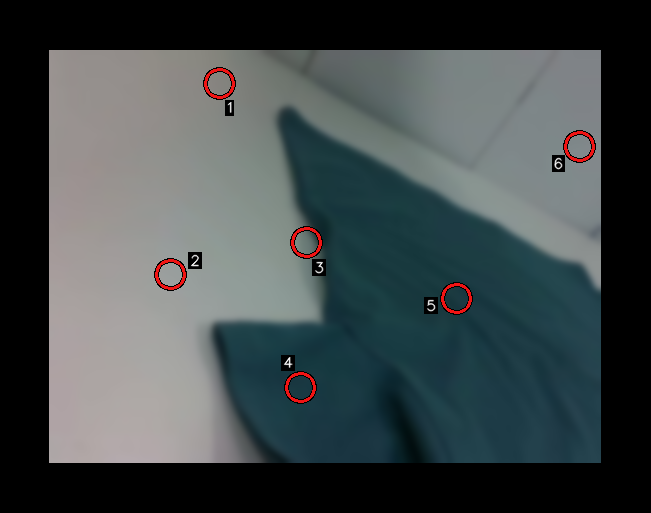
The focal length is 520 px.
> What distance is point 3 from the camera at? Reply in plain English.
Roughly 0.398 metres from the viewpoint.
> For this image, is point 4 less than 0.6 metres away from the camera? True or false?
true
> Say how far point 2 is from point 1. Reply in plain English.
My estimate is 0.413 metres.
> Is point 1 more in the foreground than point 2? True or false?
false
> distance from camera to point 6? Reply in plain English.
Its depth is about 1.116 metres.
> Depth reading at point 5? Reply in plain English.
Looks like 0.461 metres.
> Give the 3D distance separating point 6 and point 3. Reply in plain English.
About 0.936 metres, straight-line.
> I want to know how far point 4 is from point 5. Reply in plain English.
Around 0.243 metres, point to point.
